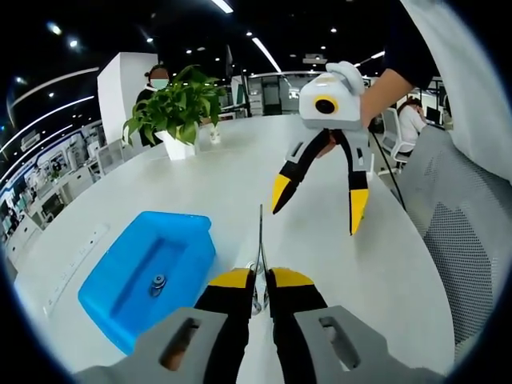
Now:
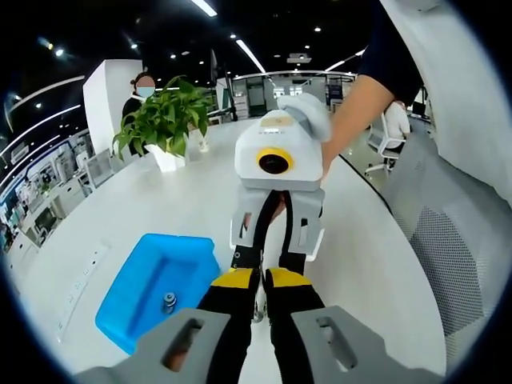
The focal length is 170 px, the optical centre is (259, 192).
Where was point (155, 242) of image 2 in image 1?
[152, 219]
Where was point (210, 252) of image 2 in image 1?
[205, 231]
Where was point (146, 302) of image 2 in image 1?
[134, 283]
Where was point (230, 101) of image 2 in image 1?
[244, 97]
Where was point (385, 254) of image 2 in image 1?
[398, 250]
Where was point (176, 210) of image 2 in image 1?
[180, 195]
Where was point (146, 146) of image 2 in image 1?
[156, 133]
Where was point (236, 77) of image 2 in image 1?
[251, 75]
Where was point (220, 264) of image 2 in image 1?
[217, 248]
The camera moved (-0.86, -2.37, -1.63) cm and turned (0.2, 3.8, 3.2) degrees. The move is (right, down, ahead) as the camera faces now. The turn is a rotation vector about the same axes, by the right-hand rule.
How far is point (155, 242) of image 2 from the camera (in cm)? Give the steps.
Match in image 1: (152, 219)
Lens distortion: too large to triangulate
Depth ≈ 20.7 cm
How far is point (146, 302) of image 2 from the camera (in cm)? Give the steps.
Match in image 1: (134, 283)
Lens distortion: too large to triangulate
Depth ≈ 15.4 cm
